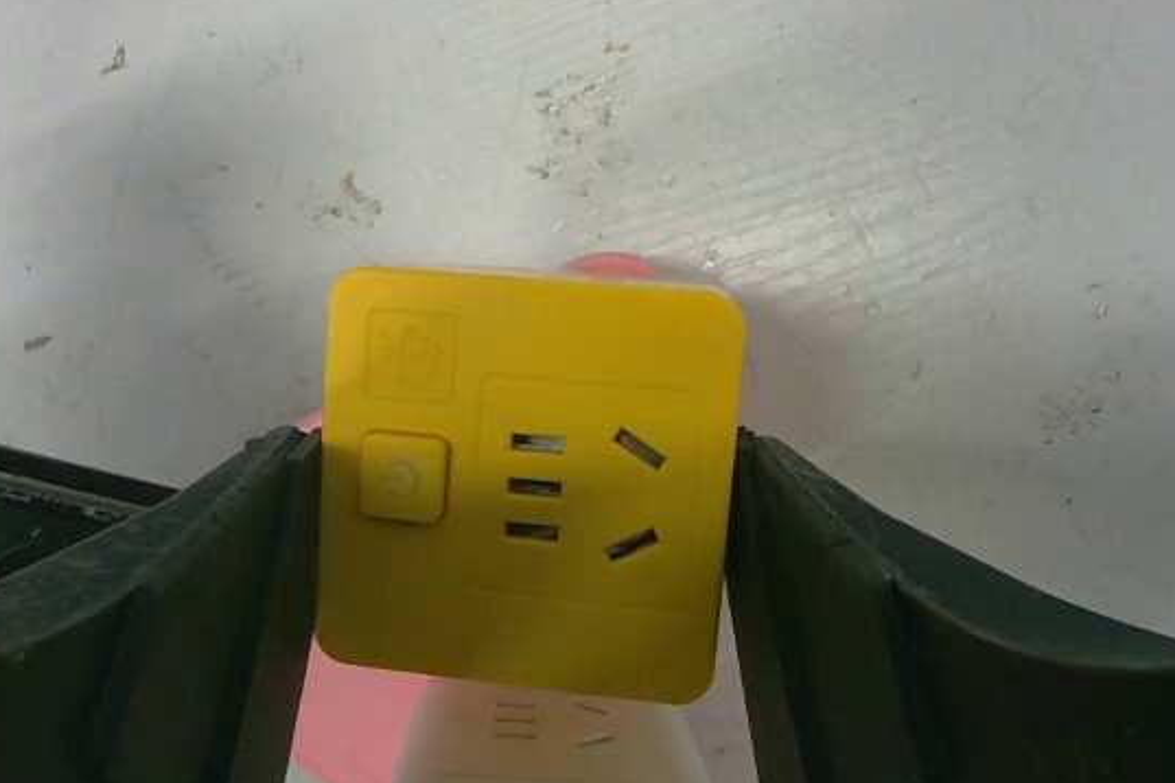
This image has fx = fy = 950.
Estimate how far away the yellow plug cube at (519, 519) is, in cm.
13.4
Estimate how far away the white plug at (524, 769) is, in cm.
16.5
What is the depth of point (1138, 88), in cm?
18.8
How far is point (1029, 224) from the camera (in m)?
0.196
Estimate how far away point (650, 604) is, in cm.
13.0
